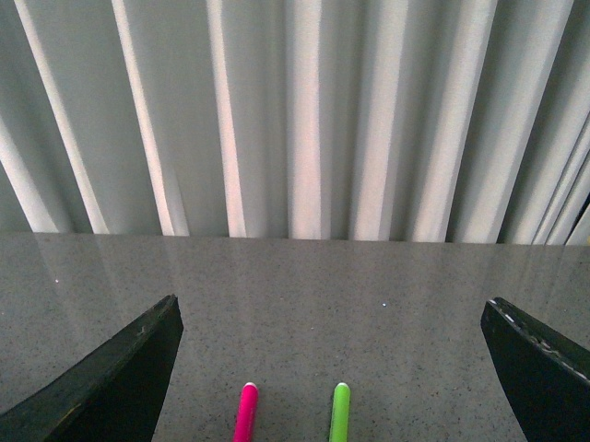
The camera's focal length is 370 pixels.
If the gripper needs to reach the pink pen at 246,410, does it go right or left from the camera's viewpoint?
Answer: left
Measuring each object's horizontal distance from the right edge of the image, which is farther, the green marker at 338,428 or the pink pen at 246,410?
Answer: the pink pen
